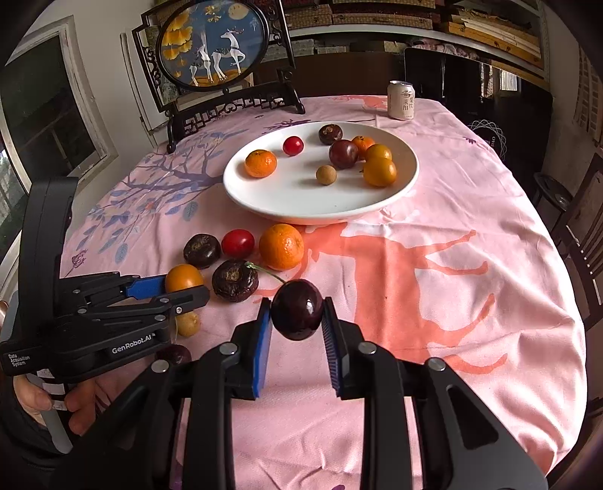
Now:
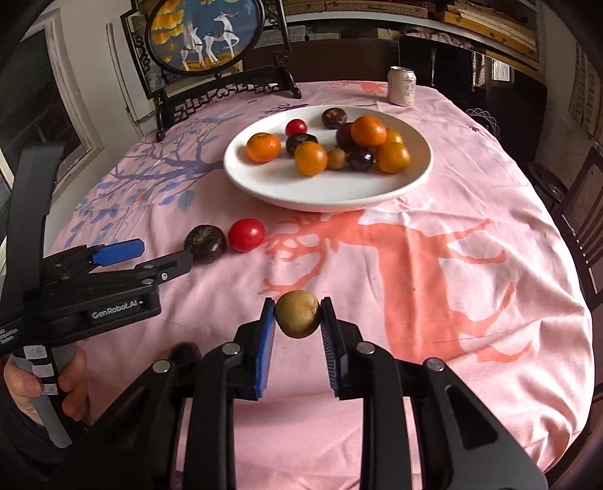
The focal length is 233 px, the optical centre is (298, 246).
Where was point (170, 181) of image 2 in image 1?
[177, 192]
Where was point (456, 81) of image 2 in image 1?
[465, 93]
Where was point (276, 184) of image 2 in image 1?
[269, 198]
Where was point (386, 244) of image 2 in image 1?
[364, 255]
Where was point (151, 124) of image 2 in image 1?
[164, 135]
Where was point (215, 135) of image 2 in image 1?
[220, 150]
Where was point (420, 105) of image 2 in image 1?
[420, 118]
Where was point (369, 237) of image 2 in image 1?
[348, 248]
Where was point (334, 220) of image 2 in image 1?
[318, 232]
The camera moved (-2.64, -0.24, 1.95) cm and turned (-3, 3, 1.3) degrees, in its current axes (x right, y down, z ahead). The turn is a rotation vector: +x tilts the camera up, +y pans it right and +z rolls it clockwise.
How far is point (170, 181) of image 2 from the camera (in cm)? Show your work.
Same point in image 1: (177, 192)
Lens distortion: too large to triangulate
Depth by eye ≈ 31.0 cm
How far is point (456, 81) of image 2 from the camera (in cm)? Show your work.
Same point in image 1: (465, 93)
Lens distortion: too large to triangulate
Depth by eye ≈ 157.9 cm
